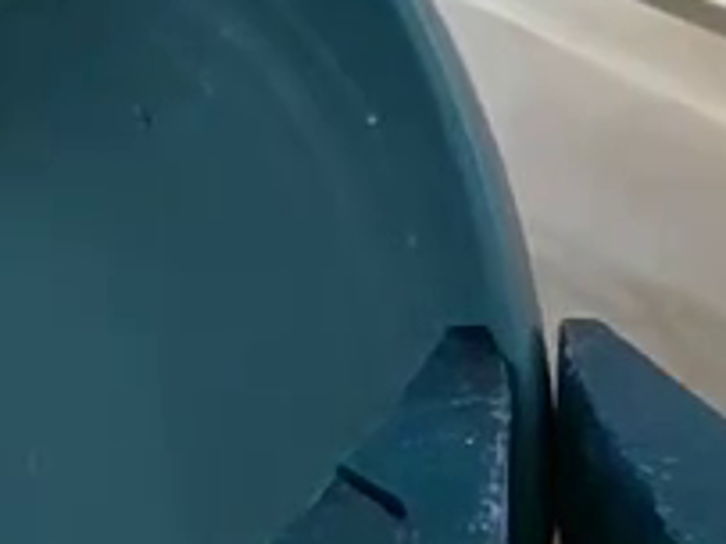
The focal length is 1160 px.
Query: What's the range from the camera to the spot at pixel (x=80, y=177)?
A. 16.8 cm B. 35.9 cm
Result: A
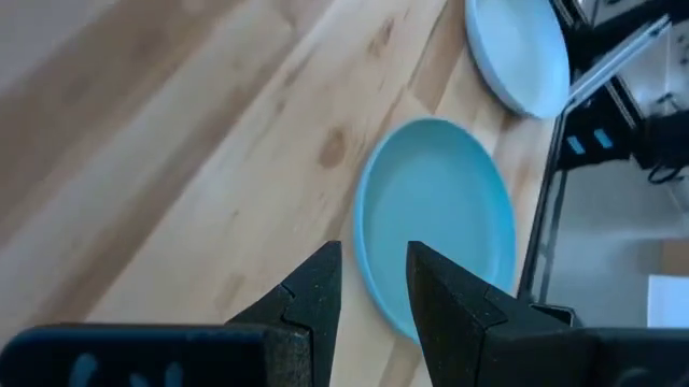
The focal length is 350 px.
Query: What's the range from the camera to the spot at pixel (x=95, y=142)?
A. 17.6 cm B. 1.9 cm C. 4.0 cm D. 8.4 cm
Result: A
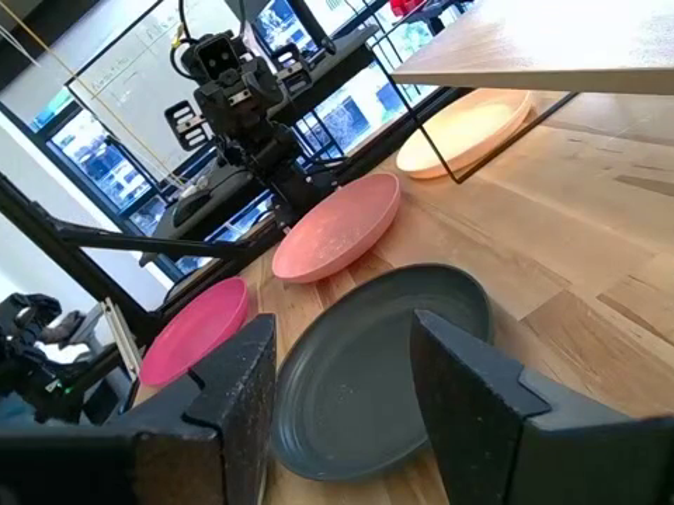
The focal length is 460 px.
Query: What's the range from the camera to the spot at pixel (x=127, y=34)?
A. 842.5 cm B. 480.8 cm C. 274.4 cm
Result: C
